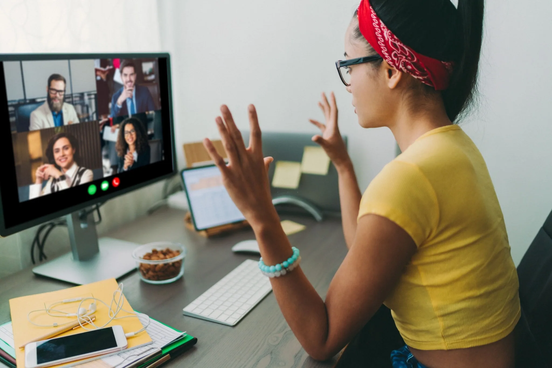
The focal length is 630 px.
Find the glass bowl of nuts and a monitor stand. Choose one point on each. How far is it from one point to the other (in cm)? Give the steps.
Glass bowl of nuts: pixel (160, 261), depth ≈ 135.7 cm
Monitor stand: pixel (89, 254), depth ≈ 147.3 cm
Difference in the image plane ≈ 18.7 cm
Depth difference = 147.3 - 135.7 = 11.6 cm
Straight-line distance = √(difference in the image plane² + depth difference²) = √(18.7² + 11.6²) = 22.0 cm
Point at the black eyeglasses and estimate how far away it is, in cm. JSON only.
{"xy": [351, 62], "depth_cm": 120.5}
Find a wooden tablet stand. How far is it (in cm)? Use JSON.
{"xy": [200, 160], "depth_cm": 186.6}
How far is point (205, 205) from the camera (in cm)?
168.5
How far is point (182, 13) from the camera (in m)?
1.946
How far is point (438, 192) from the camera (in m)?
1.064
